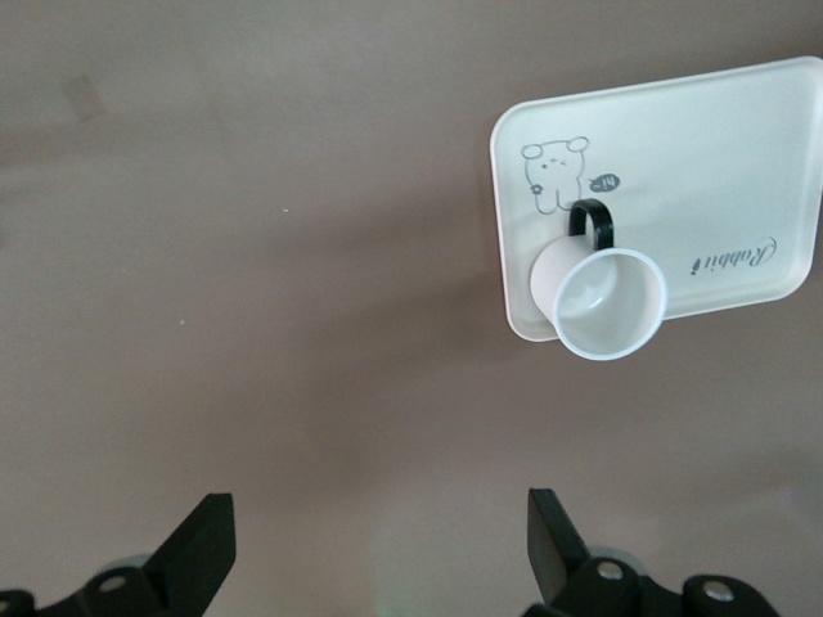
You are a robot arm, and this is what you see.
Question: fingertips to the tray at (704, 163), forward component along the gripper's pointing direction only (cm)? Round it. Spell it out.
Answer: thirty centimetres

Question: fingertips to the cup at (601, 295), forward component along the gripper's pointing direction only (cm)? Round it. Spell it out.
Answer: thirty-two centimetres

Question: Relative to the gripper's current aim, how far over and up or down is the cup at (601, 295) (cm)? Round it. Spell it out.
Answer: nineteen centimetres to the right / five centimetres up

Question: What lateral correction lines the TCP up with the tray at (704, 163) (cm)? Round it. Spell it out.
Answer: twenty-seven centimetres to the right

